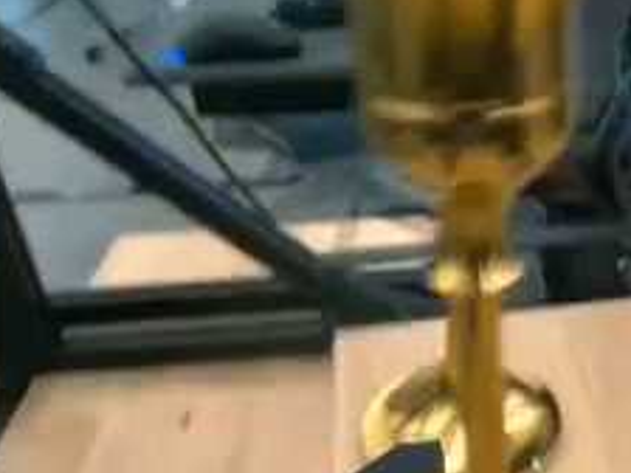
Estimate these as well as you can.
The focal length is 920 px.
the surface at (519, 4) to the surface at (142, 418) straight line: 20.6 in
the surface at (564, 7) depth (from camera): 3.6 in
depth of the surface at (615, 328): 13.3 in
the surface at (63, 206) observed depth: 113.7 in
